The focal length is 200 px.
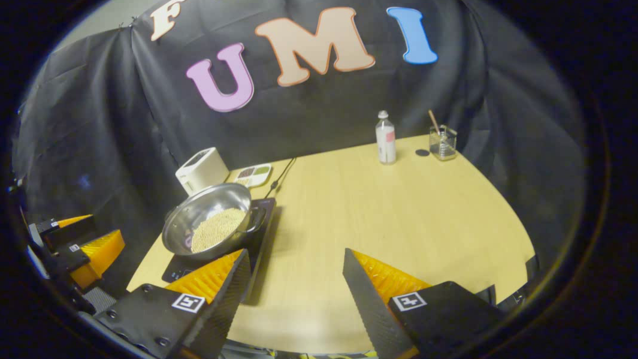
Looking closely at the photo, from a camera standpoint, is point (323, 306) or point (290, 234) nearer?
point (323, 306)

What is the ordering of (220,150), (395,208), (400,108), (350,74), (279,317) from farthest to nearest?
(220,150), (400,108), (350,74), (395,208), (279,317)

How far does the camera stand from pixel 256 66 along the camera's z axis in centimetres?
53.5

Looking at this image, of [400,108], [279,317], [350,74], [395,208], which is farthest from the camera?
[400,108]

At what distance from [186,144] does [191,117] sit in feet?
0.523

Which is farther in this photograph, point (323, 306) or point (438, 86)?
point (438, 86)

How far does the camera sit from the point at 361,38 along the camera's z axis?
1.527 feet

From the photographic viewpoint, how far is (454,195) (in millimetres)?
445

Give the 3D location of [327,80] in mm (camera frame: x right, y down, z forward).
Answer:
(40, -388, 583)

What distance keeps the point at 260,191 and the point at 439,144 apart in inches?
25.84

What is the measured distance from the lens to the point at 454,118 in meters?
0.666

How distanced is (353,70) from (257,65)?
1.099ft

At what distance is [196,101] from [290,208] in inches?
23.53

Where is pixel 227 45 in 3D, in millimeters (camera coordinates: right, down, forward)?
(-301, -533, 455)

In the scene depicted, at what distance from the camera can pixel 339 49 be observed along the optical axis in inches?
19.72

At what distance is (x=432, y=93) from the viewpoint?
59.6 centimetres

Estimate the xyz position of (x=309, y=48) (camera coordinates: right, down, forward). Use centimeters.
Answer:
(-1.7, -49.0, 49.7)

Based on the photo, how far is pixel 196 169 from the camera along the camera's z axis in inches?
23.19

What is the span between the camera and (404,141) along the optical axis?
28.96 inches

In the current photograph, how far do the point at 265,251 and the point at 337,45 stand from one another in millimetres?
735

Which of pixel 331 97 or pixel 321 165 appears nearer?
pixel 331 97

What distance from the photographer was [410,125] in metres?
0.709

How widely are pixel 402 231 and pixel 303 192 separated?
1.079 feet
